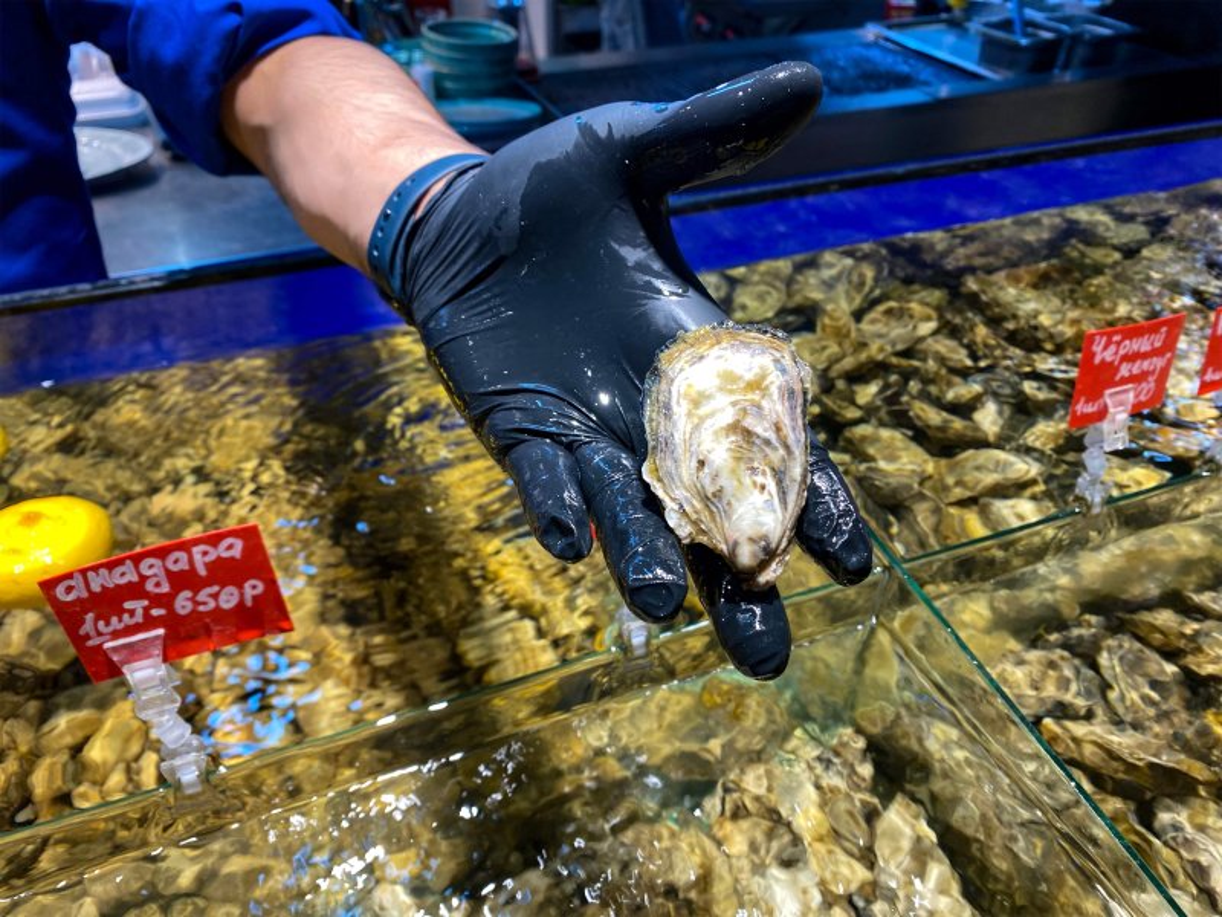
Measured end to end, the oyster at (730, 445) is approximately 8.2 centimetres.
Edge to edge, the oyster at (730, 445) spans 4.9 centimetres.
